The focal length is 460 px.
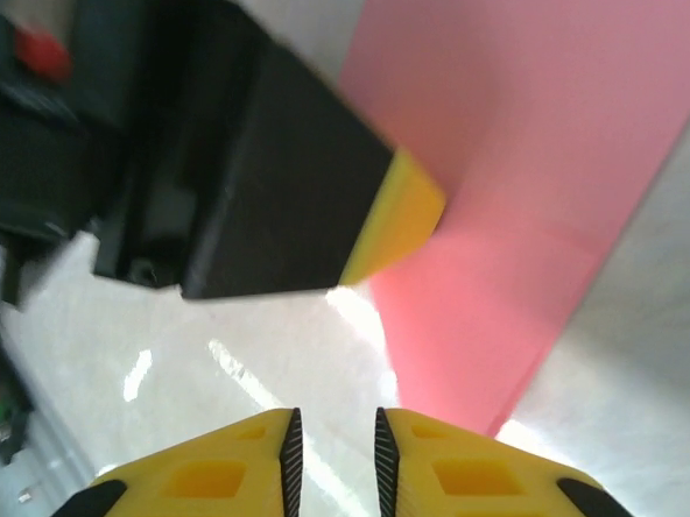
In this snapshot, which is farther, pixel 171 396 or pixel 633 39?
pixel 171 396

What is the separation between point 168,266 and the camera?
0.103 m

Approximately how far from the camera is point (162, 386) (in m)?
0.224

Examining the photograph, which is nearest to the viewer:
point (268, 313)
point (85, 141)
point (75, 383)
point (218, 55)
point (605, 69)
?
point (85, 141)

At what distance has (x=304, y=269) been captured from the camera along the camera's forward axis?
0.341ft

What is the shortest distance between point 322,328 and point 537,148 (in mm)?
91

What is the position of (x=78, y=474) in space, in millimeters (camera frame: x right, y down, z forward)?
(-171, 139, 286)

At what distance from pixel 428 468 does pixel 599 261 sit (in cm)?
7.4

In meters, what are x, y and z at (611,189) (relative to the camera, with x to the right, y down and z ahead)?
(0.064, -0.017, 0.111)

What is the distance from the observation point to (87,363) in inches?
10.39

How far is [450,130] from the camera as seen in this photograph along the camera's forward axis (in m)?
0.131

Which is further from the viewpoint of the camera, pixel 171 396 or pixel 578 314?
pixel 171 396

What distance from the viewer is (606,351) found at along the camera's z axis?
115mm

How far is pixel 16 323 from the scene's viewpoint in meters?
0.319

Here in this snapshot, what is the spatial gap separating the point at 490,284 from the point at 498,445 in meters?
0.062

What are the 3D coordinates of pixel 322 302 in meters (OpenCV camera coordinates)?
(-0.008, 0.016, 0.163)

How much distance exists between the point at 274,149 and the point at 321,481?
0.134m

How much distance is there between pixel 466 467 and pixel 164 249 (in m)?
0.076

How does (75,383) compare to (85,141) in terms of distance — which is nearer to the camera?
(85,141)

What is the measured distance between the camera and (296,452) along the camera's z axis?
86 millimetres

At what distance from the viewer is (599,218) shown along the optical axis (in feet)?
0.370

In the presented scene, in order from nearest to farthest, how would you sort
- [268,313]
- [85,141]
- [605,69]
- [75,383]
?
[85,141], [605,69], [268,313], [75,383]

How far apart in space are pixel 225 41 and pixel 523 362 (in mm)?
108
